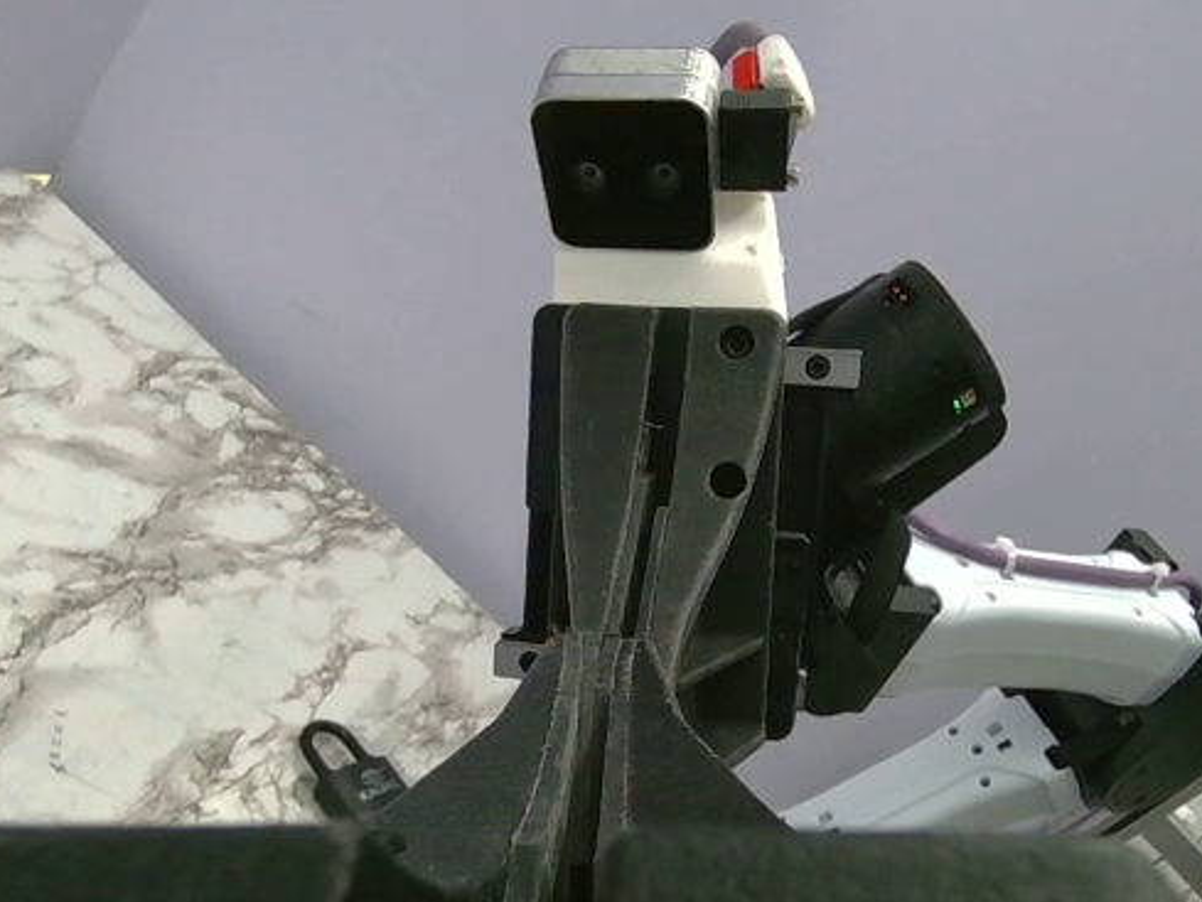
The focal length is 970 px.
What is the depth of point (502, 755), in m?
0.095
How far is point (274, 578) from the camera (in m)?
0.692
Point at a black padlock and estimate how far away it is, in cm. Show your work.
Location: (352, 792)
Edges: (315, 800), (365, 750)
Span in pixels = sqrt((365 - 315)**2 + (800 - 750)**2) = 71 px
Actual span ~ 4.2 cm
Depth = focal length * actual span / span in pixels = 970 * 4.2 / 71 = 57.4 cm
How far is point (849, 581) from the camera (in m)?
0.342
